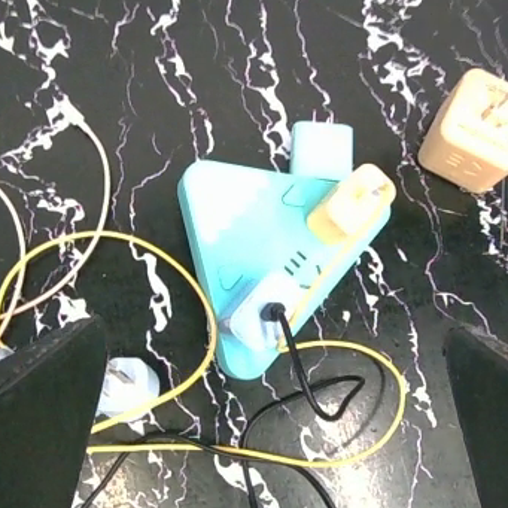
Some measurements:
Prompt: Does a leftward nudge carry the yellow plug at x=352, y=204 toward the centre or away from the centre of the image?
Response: toward the centre

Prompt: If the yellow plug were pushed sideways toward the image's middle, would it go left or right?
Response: left

